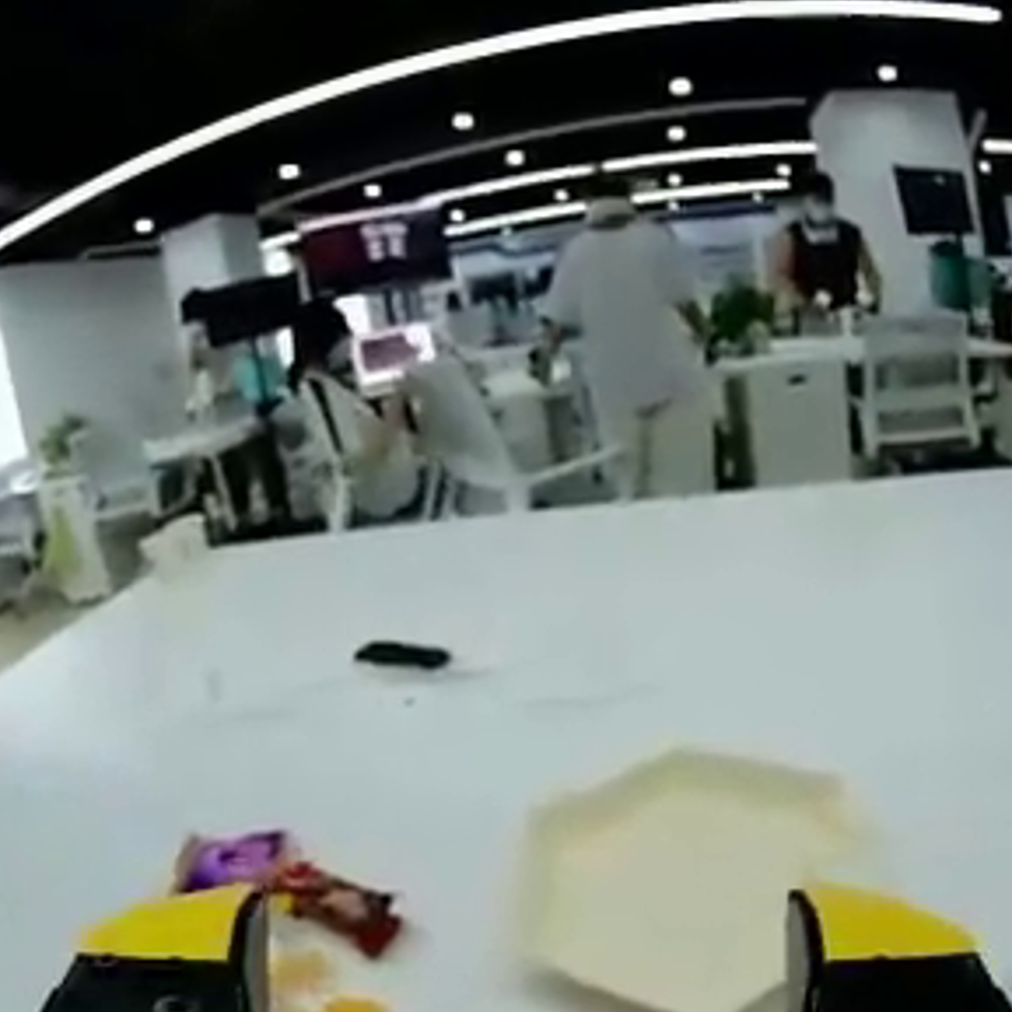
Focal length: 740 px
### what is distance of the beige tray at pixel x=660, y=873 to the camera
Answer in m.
0.41

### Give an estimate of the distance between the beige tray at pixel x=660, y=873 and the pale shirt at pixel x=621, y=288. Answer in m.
2.14

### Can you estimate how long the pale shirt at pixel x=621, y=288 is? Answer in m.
0.63

